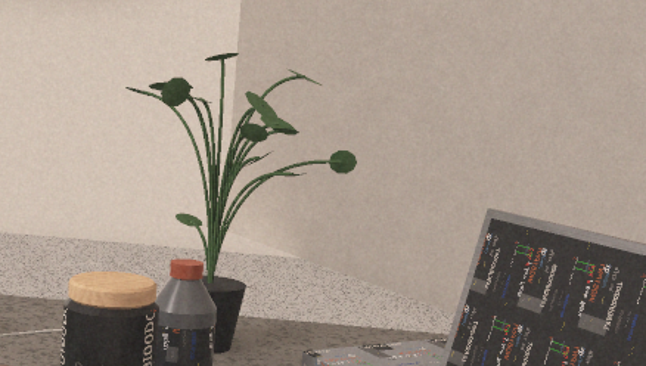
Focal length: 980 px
How much is the distance from pixel (185, 281) to pixel (577, 344)?
Options: 58.2 centimeters | 33.5 centimeters
33.5 centimeters
Need the farther of pixel (429, 351) and pixel (568, 323) from the camera.
Options: pixel (429, 351) | pixel (568, 323)
pixel (429, 351)
Give an estimate of the distance between pixel (542, 282) and pixel (612, 335).
Options: 17.1 centimeters | 33.1 centimeters | 8.9 centimeters
8.9 centimeters
How far does pixel (429, 351) sit from pixel (568, 323)?
Options: 23.5 centimeters | 13.9 centimeters
23.5 centimeters
What's the distance from my viewpoint to pixel (323, 326)?
Options: 341.4 centimeters | 568.7 centimeters | 205.0 centimeters | 123.1 centimeters
123.1 centimeters
